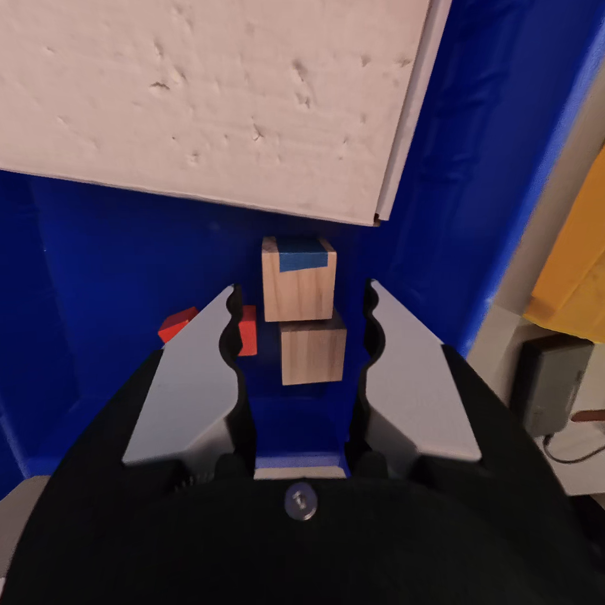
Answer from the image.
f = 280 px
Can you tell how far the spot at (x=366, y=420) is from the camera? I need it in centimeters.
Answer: 7.0 centimeters
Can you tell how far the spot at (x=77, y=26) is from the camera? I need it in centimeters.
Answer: 8.8 centimeters
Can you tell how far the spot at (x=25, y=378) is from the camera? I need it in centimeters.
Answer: 15.6 centimeters
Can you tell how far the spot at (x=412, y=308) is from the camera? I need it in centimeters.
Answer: 12.5 centimeters
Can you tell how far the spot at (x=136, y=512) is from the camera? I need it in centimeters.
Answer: 5.1 centimeters
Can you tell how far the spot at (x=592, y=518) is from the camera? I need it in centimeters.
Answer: 62.4 centimeters
